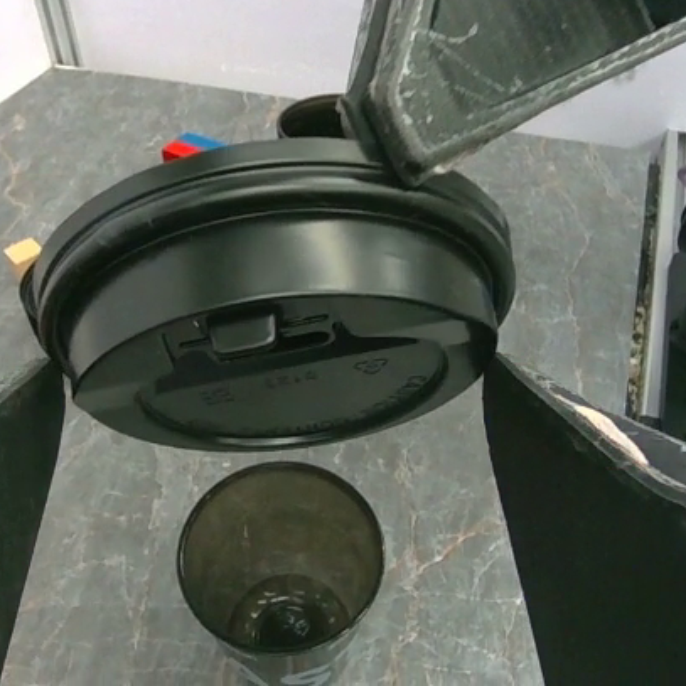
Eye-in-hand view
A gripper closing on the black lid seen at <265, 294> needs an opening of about eight centimetres.
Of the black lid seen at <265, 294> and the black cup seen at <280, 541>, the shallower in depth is the black lid.
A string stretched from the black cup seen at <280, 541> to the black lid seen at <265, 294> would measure thirty centimetres.
